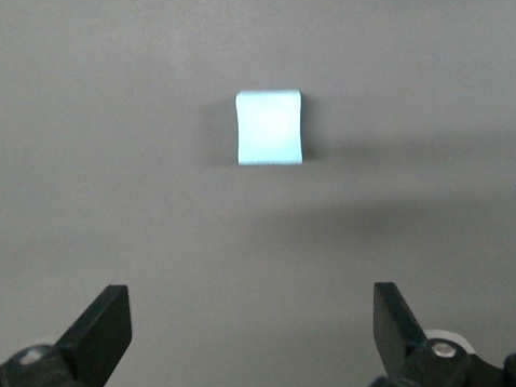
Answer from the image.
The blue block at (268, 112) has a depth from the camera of 37 cm.
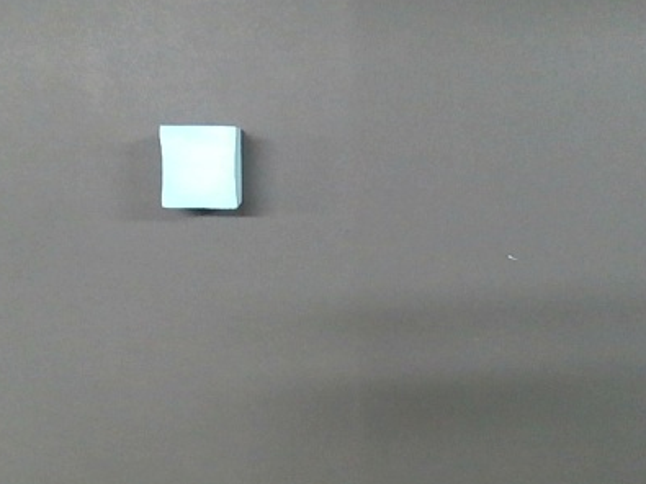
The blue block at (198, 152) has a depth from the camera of 48 cm.
